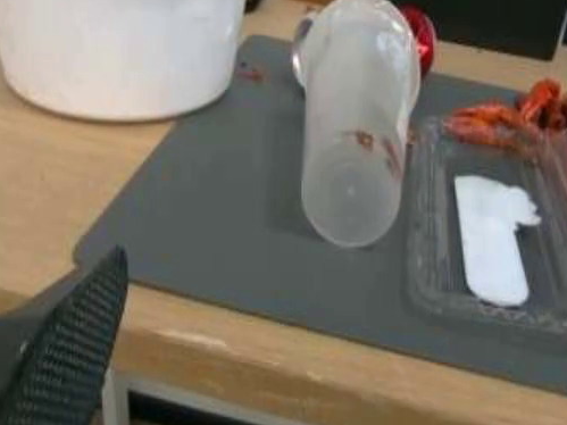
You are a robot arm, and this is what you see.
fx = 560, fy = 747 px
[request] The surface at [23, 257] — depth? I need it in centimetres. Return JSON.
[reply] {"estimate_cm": 29.9}
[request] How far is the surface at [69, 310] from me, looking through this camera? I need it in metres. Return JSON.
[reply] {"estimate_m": 0.095}
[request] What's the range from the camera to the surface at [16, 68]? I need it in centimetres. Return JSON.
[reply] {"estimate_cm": 42.2}
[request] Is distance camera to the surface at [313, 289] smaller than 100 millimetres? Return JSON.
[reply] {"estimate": false}
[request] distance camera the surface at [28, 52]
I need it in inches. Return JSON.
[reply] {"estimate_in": 15.9}
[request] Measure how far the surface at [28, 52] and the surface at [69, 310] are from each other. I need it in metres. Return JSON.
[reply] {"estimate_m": 0.358}
